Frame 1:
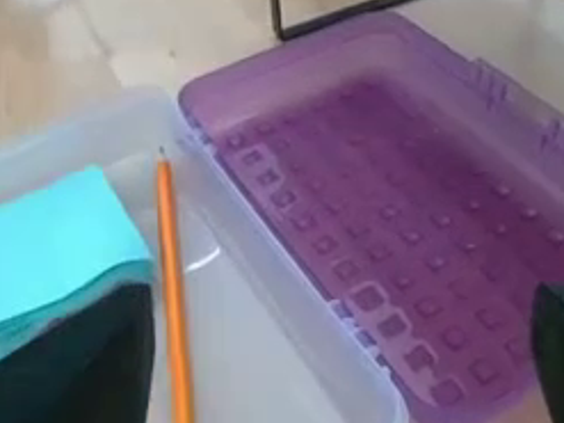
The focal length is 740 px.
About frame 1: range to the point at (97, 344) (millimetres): 83
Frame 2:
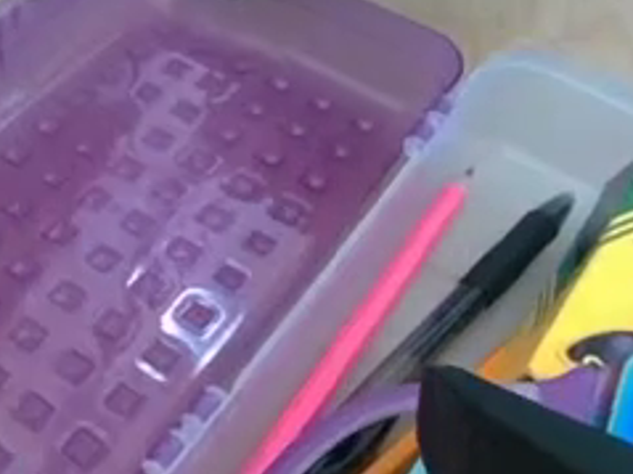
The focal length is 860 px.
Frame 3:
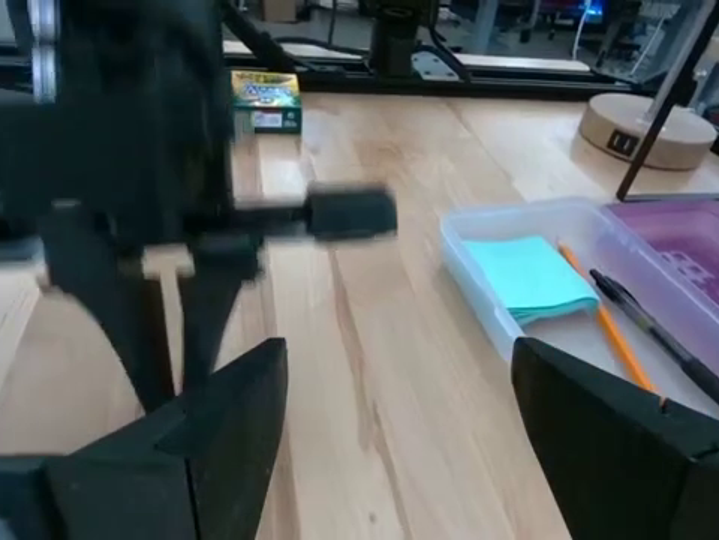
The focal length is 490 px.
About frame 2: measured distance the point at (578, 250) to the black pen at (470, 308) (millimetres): 34
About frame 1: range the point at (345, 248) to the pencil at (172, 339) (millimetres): 86
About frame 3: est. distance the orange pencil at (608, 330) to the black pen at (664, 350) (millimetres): 34
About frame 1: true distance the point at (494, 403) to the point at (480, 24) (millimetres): 255
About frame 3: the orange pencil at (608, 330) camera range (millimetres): 309
